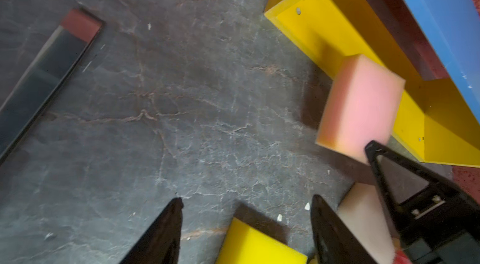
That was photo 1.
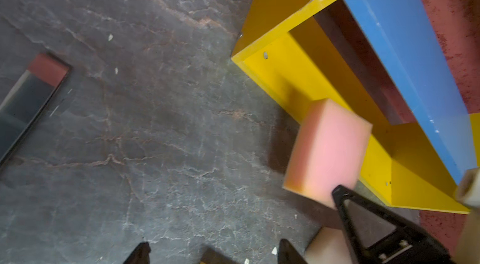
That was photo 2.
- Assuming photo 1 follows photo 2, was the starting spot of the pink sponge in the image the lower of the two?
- Yes
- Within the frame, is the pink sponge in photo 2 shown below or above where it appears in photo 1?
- Below
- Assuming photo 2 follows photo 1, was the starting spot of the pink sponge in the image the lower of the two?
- No
